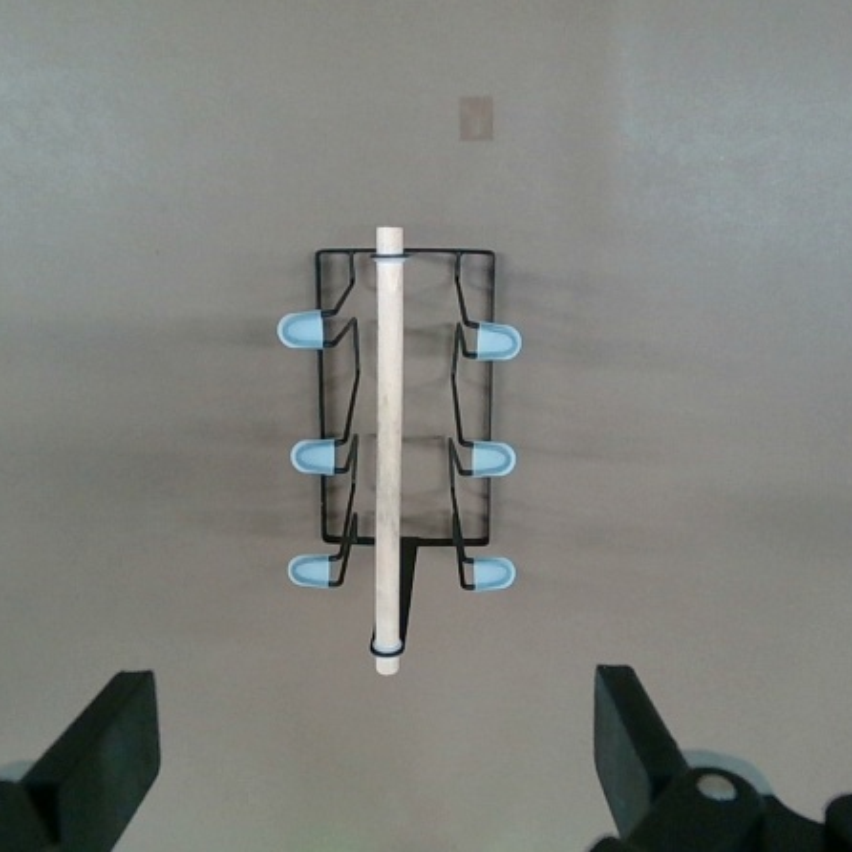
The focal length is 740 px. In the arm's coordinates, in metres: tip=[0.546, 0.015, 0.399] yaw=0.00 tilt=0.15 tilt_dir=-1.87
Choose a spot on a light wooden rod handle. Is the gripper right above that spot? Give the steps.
Light wooden rod handle: at (386, 453)
Spot straight below the gripper: (436, 361)
Offset right in the image ≈ -0.021 m
Offset up in the image ≈ -0.020 m
Image right, in the arm's axes = (cos(yaw), sin(yaw)) = (cos(0.00), sin(0.00)) = (1.000, 0.000)
Image up, in the arm's axes = (-sin(yaw), cos(yaw)) = (0.000, 1.000)
Move = offset right × image right + offset up × image up = -0.021 × (1.000, 0.000) + (-0.020) × (0.000, 1.000) = (-0.021, -0.020) m
Target = tip + move = (0.546, 0.015) + (-0.021, -0.020) = (0.525, -0.005) m
Length of the move = √((-0.021)² + (-0.020)²) = 0.029 m
Lined up (within 0.02 m)? 0.029 ≥ 0.02, so no
